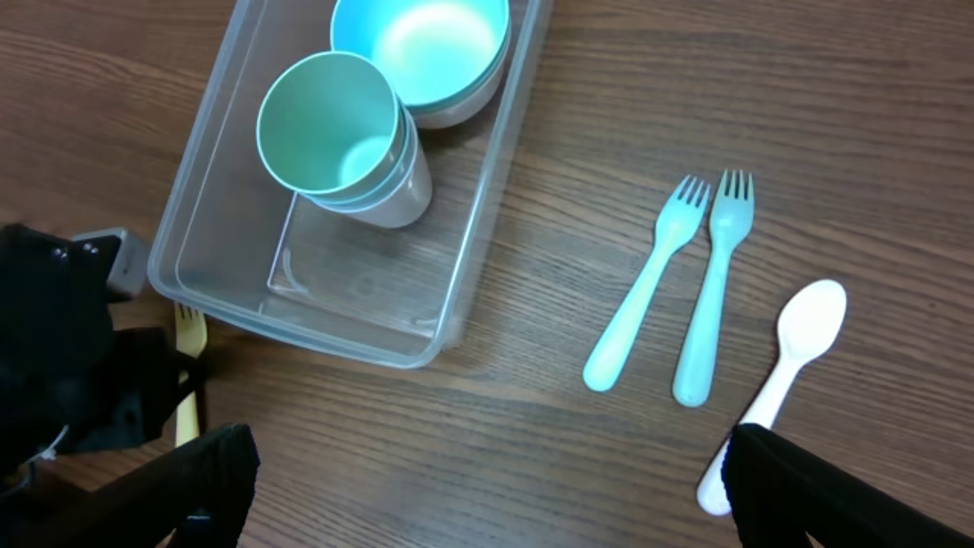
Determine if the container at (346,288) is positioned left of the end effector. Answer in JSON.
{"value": true}
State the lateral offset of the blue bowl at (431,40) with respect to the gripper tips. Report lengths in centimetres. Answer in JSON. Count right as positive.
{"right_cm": -4.1}
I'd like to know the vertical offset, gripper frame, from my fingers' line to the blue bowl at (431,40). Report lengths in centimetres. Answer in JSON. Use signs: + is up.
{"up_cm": 7.6}
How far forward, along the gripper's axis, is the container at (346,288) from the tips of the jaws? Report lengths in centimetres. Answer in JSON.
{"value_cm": 25.8}
